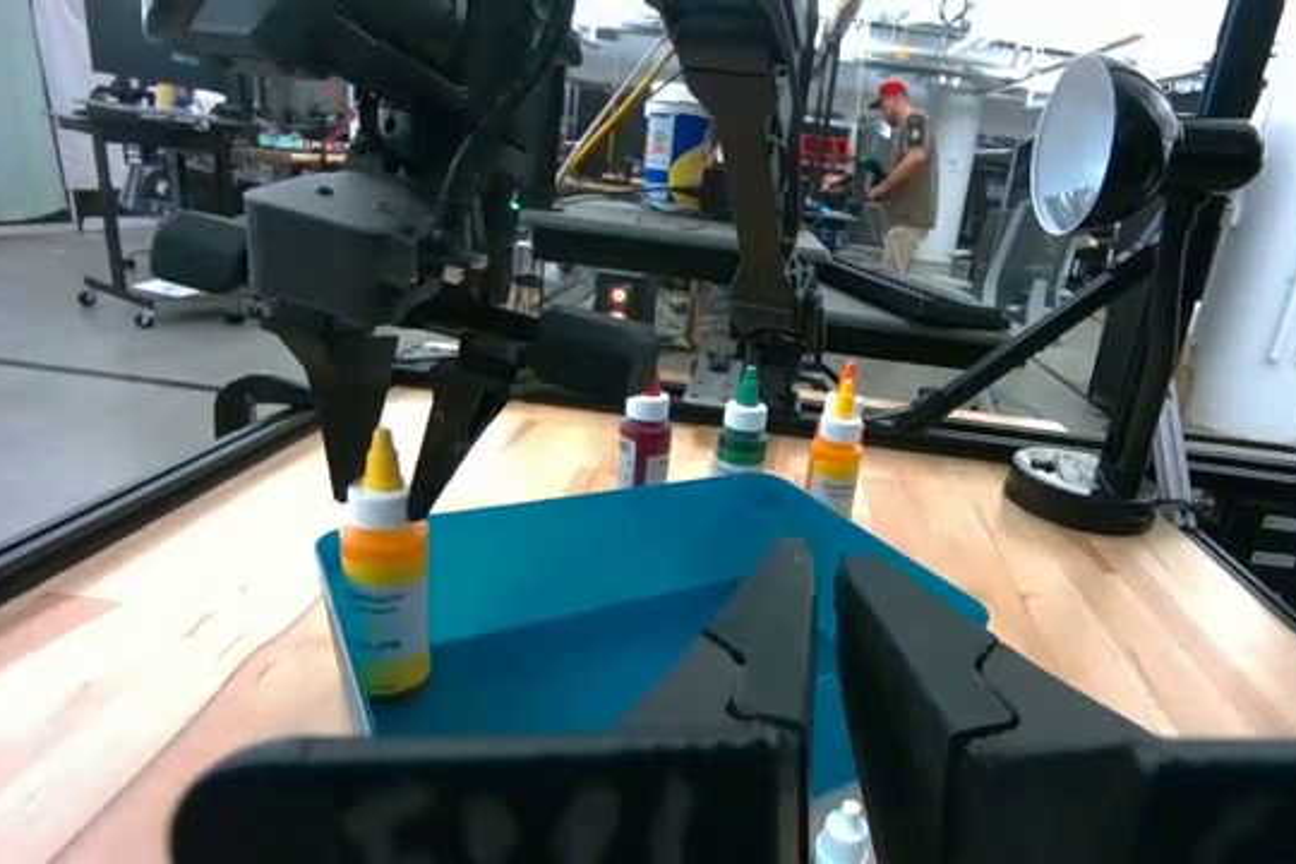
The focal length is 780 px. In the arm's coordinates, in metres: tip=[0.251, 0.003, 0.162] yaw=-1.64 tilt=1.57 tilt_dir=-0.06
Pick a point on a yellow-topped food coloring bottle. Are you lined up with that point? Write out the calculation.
Yellow-topped food coloring bottle: pixel (385, 567)
Where the gripper would land if lowered straight down: below the picture
Error right in the picture ~ -0.164 m
Error up in the picture ~ 0.206 m
Picture right, in the arm's axes = (cos(yaw), sin(yaw)) = (cos(-1.64), sin(-1.64)) = (-0.069, -0.998)
Picture up, in the arm's axes = (-sin(yaw), cos(yaw)) = (0.998, -0.069)
Move = error right * picture right + error up * picture up = -0.164 * (-0.069, -0.998) + 0.206 * (0.998, -0.069) = (0.217, 0.149) m
Goal = tip + move = (0.251, 0.003) + (0.217, 0.149) = (0.468, 0.152) m
Distance to move = sqrt(0.217**2 + 0.149**2) = 0.263 m
Lined up (within 0.02 m)? 0.263 >= 0.02, so no
